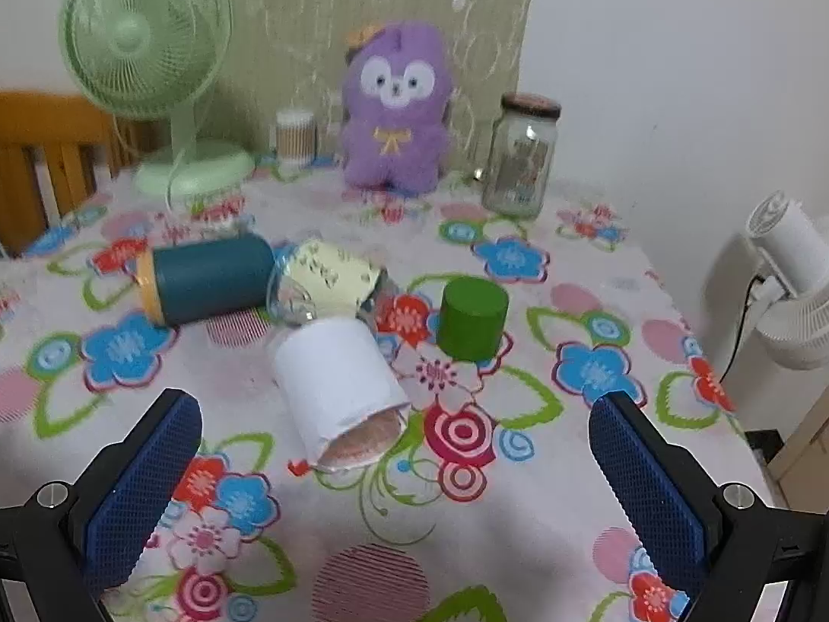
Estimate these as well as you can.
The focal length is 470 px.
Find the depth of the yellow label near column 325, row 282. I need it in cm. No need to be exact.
About 32 cm
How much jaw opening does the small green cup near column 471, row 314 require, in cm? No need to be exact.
About 5 cm
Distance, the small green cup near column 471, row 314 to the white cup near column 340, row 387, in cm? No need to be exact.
About 12 cm
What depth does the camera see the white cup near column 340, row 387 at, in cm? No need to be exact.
About 23 cm
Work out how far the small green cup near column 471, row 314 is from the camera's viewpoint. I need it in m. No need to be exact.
About 0.32 m
